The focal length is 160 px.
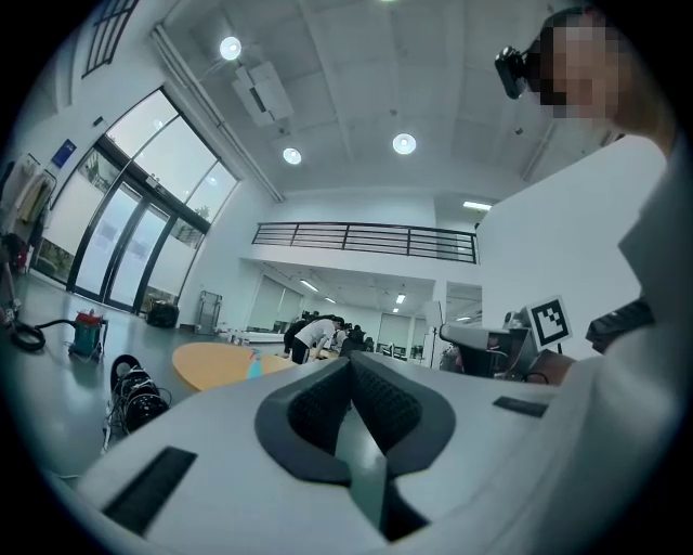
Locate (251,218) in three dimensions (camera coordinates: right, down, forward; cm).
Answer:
(-282.5, -171.8, 432.6)

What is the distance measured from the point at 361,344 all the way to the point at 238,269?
4057 millimetres

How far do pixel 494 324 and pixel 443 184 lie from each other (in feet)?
11.385

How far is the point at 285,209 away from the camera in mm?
4710

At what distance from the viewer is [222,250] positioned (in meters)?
3.637

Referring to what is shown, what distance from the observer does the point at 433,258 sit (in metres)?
2.984

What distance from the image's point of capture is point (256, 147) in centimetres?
363.1

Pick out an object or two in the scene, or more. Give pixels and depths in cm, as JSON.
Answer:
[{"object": "bottle", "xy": [255, 368], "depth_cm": 70.1}, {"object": "table", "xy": [211, 365], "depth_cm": 69.5}]

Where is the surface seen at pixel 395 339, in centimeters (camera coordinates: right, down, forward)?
(215.4, 281.3, 680.3)

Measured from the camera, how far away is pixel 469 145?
3060 millimetres

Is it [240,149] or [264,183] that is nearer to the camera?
[240,149]

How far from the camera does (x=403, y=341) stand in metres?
6.721

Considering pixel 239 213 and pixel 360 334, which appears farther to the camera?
pixel 239 213

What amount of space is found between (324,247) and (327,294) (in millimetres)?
3125

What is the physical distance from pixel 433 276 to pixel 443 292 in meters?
0.334

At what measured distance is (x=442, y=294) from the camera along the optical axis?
2709 millimetres

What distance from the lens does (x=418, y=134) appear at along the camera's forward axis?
324.8cm

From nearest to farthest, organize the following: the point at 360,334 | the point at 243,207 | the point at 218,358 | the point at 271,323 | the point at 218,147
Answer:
1. the point at 218,358
2. the point at 360,334
3. the point at 218,147
4. the point at 243,207
5. the point at 271,323
